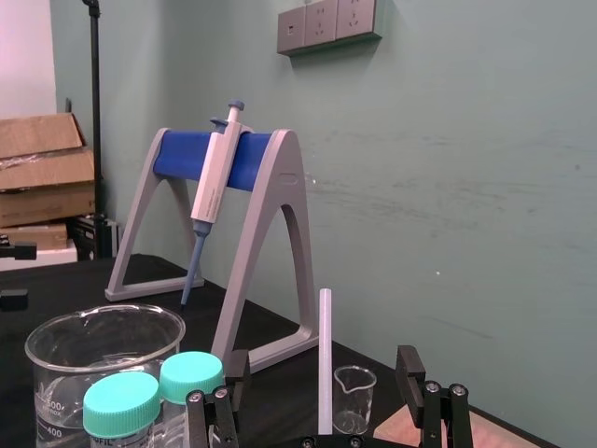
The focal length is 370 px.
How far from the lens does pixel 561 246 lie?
53.8cm

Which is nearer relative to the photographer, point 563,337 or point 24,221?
point 563,337

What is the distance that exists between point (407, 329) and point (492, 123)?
0.407 m

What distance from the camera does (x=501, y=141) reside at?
1.907ft

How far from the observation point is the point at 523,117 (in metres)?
0.557

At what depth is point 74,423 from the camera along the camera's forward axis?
201 mm

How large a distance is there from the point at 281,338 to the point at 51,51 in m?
2.536

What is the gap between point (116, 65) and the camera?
5.199 feet

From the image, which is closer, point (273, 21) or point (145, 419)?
point (145, 419)

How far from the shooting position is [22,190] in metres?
1.532

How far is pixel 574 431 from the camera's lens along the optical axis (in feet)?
1.798

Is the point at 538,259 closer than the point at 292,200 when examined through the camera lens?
No

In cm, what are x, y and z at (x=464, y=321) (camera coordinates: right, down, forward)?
(28.6, 16.2, 64.7)

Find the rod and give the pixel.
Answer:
(326,355)

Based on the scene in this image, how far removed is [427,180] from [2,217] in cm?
170.0

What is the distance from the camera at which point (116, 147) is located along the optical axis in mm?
1668

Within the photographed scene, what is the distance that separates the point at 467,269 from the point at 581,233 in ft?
0.566

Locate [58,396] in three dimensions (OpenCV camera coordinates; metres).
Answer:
(-0.136, 0.093, 0.203)
